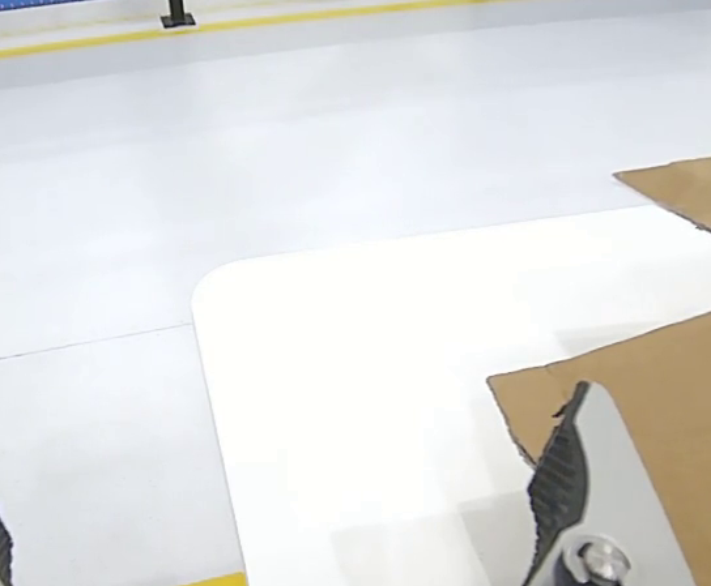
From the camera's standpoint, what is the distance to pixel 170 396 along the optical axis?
1.23 metres

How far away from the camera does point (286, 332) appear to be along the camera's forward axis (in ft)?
1.44

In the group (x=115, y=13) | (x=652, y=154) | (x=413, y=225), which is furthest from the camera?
(x=115, y=13)

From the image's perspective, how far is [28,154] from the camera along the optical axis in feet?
6.11

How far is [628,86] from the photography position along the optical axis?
2.48 meters

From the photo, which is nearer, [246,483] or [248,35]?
[246,483]

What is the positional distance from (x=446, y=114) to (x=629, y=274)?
1.79 m

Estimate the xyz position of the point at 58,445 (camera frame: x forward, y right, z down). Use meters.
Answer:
(1.107, -0.564, 0.289)

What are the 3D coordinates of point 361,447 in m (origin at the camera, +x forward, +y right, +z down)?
(0.374, 0.004, 0.092)

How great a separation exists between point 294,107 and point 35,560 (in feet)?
5.50

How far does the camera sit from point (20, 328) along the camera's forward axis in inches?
52.14

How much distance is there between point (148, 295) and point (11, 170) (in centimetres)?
75.2

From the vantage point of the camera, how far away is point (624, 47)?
2746mm

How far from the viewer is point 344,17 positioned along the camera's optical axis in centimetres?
280.9

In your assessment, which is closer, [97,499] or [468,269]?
[468,269]

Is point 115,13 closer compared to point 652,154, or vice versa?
point 652,154

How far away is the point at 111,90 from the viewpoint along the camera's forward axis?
7.269 feet

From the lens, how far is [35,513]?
99.6cm

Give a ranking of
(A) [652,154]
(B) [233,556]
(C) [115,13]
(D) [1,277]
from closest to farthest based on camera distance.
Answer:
(B) [233,556]
(D) [1,277]
(A) [652,154]
(C) [115,13]

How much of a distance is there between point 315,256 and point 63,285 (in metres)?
1.16

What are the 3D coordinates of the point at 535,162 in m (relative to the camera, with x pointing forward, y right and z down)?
(2.031, 0.532, -0.388)

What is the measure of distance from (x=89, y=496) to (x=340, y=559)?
0.88m

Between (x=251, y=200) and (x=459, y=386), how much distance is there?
143.1 centimetres
